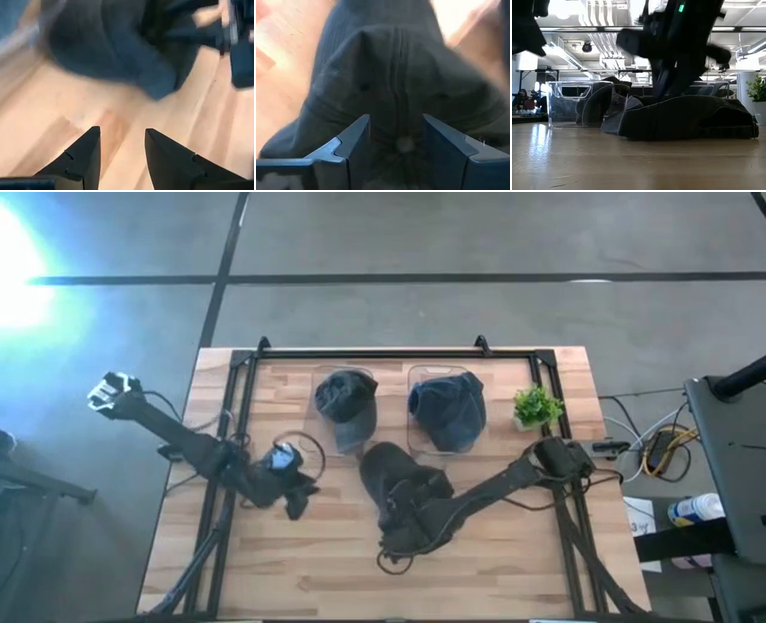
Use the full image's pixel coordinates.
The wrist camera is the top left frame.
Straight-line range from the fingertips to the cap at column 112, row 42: 7in.
